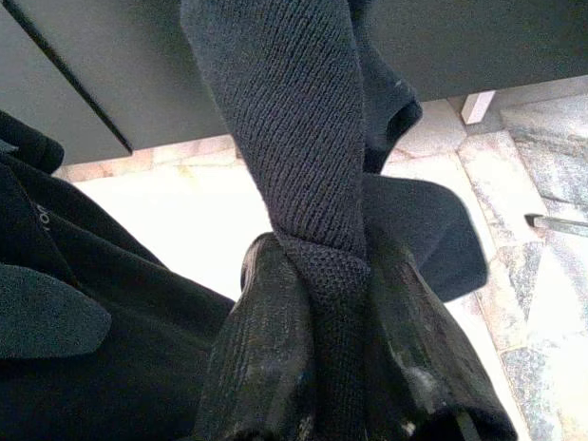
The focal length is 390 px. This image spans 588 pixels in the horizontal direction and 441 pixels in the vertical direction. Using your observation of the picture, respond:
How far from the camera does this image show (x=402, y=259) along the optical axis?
0.238ft

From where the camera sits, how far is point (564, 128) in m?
0.84

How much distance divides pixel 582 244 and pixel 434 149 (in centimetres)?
34.3

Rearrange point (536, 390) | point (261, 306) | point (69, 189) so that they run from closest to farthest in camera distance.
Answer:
point (261, 306), point (69, 189), point (536, 390)

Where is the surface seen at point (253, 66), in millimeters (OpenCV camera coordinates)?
(-8, -31, 77)

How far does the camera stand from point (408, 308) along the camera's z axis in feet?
0.20

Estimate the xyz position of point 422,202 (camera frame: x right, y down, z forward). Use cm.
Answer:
(4.2, -0.6, 12.4)

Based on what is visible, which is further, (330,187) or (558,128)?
(558,128)

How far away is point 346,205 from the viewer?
0.246 ft

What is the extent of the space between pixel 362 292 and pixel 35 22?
1.952 feet

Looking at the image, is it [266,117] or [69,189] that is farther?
[69,189]

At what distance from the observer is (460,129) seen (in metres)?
0.87

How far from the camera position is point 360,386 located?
2.72 inches

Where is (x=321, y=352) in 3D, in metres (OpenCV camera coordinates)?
(0.005, 0.024, 0.071)

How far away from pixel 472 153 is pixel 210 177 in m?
0.60

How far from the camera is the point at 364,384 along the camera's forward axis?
6.9 cm

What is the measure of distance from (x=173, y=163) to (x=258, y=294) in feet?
3.12

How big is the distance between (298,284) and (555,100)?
1036 millimetres

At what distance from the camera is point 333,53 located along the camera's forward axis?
0.247 ft

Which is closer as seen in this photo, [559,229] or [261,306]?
[261,306]

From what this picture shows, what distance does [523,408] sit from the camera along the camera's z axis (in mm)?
638

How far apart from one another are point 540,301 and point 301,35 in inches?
31.52

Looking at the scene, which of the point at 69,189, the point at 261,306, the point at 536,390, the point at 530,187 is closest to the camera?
the point at 261,306
